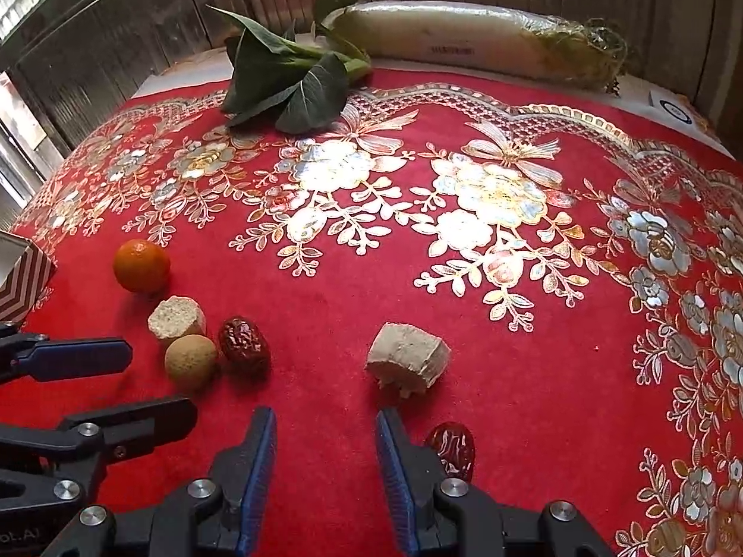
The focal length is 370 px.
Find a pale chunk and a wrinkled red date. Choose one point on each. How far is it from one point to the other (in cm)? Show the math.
Pale chunk: at (406, 358), depth: about 12.7 cm
Wrinkled red date: at (453, 441), depth: about 11.6 cm
Difference across the image: about 3.2 cm
Depth difference = 12.7 - 11.6 = 1.1 cm
Distance = sqrt(difference across the image^2 + depth difference^2) = sqrt(3.2^2 + 1.1^2) = 3.4 cm
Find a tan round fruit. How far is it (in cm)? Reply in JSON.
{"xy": [189, 358], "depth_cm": 15.2}
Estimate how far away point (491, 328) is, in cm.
14.9
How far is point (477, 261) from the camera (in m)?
0.17
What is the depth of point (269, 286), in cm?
18.5
